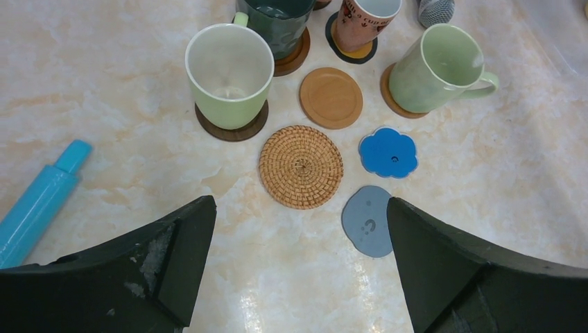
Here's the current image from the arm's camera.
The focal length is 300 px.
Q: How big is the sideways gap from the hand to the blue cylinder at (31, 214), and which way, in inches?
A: 10.0 inches left
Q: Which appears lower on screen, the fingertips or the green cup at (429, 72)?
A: the fingertips
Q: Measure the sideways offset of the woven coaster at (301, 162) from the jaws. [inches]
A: 0.1 inches right
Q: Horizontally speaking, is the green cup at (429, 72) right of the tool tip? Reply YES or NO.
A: YES
